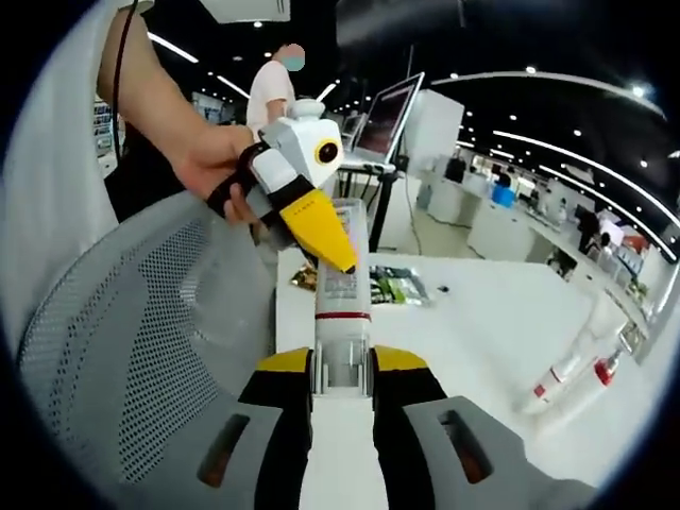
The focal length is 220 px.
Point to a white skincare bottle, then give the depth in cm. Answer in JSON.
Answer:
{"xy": [342, 282], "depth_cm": 10.9}

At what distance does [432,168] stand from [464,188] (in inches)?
48.63

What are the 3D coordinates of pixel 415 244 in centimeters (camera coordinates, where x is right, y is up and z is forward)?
(85.5, 5.8, 250.3)

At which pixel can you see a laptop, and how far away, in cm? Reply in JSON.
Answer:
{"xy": [388, 115], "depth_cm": 49.8}

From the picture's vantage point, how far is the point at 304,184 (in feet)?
0.394

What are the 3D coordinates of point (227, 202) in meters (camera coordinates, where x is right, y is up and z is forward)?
(-0.096, 0.040, 0.170)

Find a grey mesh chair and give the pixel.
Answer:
(138,351)

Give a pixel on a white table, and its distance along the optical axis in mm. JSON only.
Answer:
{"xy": [478, 319], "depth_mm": 346}

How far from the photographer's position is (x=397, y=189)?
6.355 feet

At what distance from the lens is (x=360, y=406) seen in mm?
188

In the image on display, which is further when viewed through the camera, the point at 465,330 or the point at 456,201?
the point at 456,201

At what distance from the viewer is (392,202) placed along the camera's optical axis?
1983 mm

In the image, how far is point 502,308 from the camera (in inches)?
15.24

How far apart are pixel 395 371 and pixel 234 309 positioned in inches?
7.82

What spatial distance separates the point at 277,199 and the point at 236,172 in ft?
0.319

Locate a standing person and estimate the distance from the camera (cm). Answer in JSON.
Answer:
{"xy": [278, 90], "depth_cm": 103.7}

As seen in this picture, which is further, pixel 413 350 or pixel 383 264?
pixel 383 264

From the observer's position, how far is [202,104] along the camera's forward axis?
3587 millimetres

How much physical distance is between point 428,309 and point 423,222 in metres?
3.260

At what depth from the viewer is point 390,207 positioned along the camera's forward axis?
6.583 ft

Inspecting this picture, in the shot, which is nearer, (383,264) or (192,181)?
(192,181)

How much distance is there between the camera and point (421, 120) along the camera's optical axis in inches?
144.60
